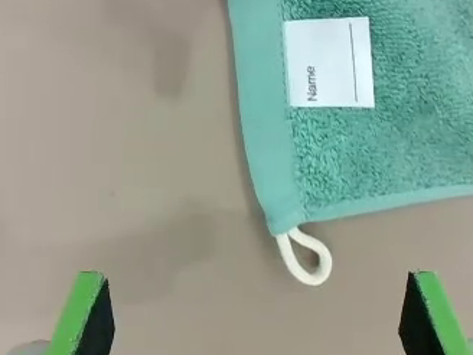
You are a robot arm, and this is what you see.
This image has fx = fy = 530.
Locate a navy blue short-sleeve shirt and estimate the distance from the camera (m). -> can't see any navy blue short-sleeve shirt
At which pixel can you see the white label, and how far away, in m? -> <329, 62>, 0.19 meters
